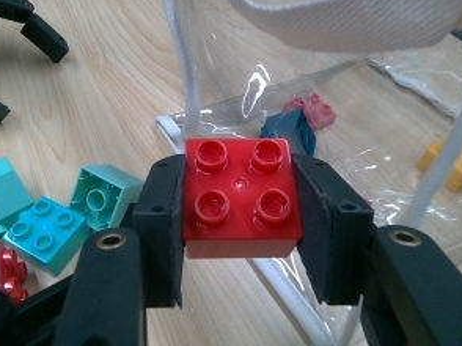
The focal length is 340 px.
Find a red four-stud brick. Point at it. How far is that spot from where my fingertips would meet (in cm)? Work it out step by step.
Where the fingertips would meet: at (237, 177), depth ≈ 11.2 cm
Red four-stud brick: at (239, 198), depth ≈ 9.5 cm
Ahead = object depth − fingertip depth = 9.5 − 11.2 = -1.7 cm
Right of the fingertips ≈ -0.1 cm
Down from the fingertips ≈ 0.5 cm
Distance = √(ahead² + right² + down²) = √((-1.7)² + (-0.1)² + 0.5²) = 1.8 cm
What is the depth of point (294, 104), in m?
0.292
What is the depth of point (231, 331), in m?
0.179
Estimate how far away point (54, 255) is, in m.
0.179
